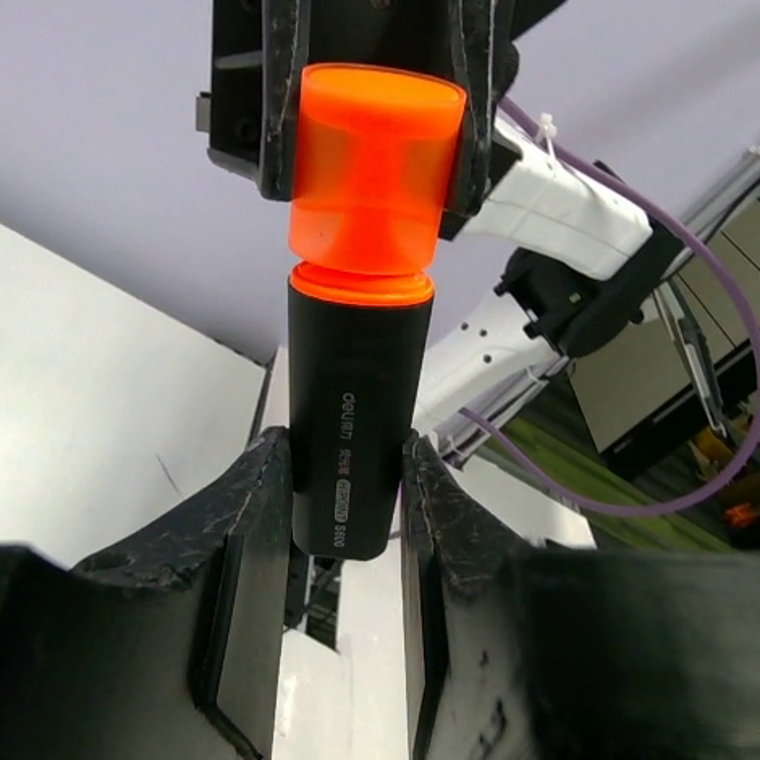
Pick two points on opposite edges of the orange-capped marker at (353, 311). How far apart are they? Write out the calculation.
Real size ≈ 2.7 cm
Edges: (290, 302), (427, 322)
Apparent size = √((427 - 290)² + (322 - 302)²) = 138 px
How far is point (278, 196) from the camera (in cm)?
10.6
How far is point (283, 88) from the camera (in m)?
0.105
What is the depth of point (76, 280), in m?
0.726
